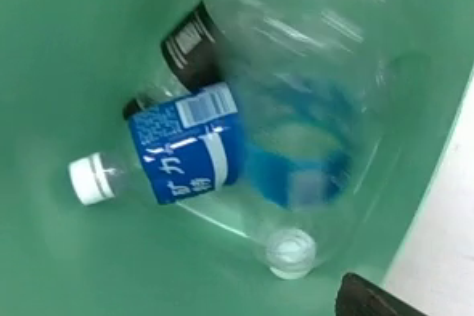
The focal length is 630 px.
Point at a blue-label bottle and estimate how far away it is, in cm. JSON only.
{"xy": [177, 159], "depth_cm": 38.4}
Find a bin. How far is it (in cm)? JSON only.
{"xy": [13, 12], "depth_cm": 30.6}
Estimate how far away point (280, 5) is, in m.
0.409
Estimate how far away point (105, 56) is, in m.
0.406
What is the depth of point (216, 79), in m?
0.406
